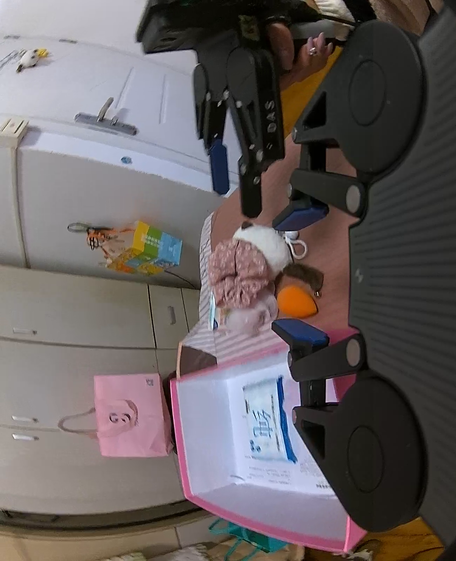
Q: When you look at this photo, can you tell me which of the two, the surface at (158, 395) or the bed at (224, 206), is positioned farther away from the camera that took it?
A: As for the surface at (158, 395) and the bed at (224, 206), the farther away is the surface at (158, 395).
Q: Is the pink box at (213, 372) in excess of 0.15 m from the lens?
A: Yes.
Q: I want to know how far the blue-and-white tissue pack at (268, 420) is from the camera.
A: The depth at the blue-and-white tissue pack at (268, 420) is 0.323 m.
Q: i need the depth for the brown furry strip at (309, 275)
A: In this image, the depth of the brown furry strip at (309, 275) is roughly 0.331 m.
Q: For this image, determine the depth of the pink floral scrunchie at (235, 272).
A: The pink floral scrunchie at (235, 272) has a depth from the camera of 0.349 m.
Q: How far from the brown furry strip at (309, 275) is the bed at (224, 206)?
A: The bed at (224, 206) and the brown furry strip at (309, 275) are 0.286 m apart.
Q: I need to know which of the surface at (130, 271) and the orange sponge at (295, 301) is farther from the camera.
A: As for the surface at (130, 271) and the orange sponge at (295, 301), the farther away is the surface at (130, 271).
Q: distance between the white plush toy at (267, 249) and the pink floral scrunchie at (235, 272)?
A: The vector from the white plush toy at (267, 249) to the pink floral scrunchie at (235, 272) has a length of 0.053 m.
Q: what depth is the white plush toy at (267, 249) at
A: The distance from the camera to the white plush toy at (267, 249) is 0.342 m.
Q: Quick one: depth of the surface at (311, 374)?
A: The distance from the camera to the surface at (311, 374) is 0.084 m.
